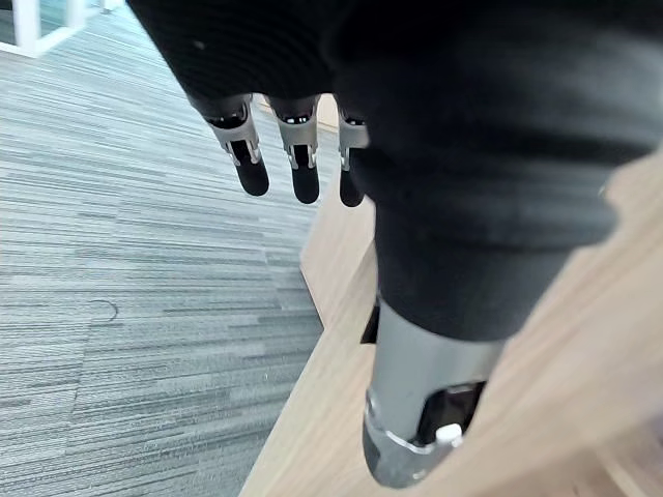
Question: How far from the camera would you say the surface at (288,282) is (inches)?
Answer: 44.5in

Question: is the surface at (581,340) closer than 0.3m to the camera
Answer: yes

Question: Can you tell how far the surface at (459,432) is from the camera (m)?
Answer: 0.074m

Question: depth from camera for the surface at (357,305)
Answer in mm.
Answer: 127mm

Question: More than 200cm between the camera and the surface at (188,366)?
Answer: no

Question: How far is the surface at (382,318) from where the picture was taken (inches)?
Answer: 2.8in

